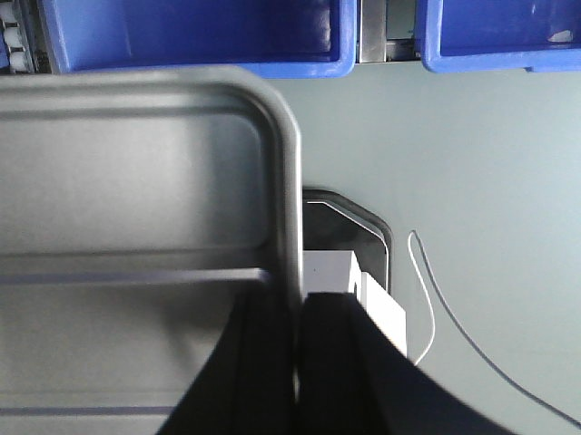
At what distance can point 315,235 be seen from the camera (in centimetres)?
94.3

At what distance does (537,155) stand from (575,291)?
0.29m

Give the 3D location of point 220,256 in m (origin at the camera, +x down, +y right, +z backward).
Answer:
(0.017, -0.022, -0.137)

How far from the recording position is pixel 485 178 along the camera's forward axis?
3.239 ft

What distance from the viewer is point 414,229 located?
3.509ft

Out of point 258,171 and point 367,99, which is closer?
point 258,171

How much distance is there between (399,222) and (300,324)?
993 millimetres

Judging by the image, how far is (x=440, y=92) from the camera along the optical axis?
0.98 metres

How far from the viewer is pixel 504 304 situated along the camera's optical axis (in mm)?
1070

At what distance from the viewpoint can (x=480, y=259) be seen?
104.1 centimetres

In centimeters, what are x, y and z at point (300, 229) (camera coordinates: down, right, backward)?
(0.8, 0.3, -12.8)

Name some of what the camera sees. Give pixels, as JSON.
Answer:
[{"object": "thin cable", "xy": [459, 327]}]

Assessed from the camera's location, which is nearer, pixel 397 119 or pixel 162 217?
pixel 162 217

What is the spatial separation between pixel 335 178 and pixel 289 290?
952 millimetres

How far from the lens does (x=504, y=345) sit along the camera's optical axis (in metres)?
1.14

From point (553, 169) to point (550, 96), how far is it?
15.8 cm

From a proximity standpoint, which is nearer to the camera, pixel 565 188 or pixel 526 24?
pixel 526 24

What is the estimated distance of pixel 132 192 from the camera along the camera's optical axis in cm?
13.0
